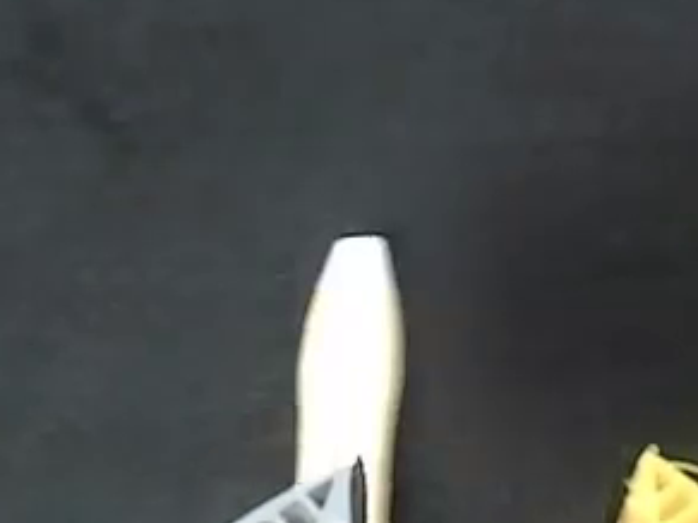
Prompt: From where this photo was taken, how far away is the bench at x=44, y=3? (Unit: centimetres) Return JSON.
Response: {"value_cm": 13.0}

Prompt: How far is the yellow pen at x=349, y=339 away from the point at x=70, y=185? (Unit: centimetres) Return JSON.
Response: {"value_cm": 4.0}

Prompt: how far the bench at x=44, y=3 from the point at x=99, y=178
(Unit: centimetres) Return JSON.
Response: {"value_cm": 2.1}

